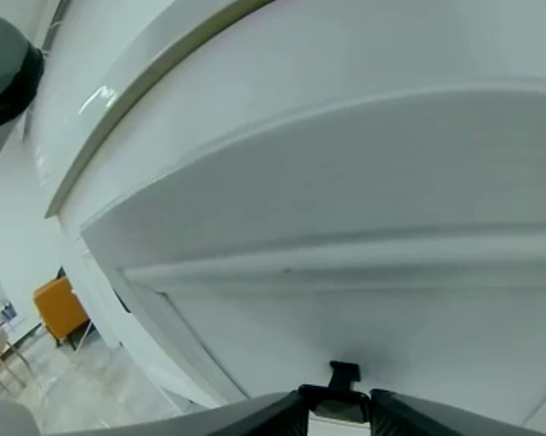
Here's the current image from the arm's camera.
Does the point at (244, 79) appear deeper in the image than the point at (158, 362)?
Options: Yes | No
No
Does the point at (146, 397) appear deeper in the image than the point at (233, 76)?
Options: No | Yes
Yes
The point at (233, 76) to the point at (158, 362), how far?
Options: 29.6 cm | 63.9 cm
63.9 cm
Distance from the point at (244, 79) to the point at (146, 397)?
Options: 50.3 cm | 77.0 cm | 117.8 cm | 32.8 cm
117.8 cm
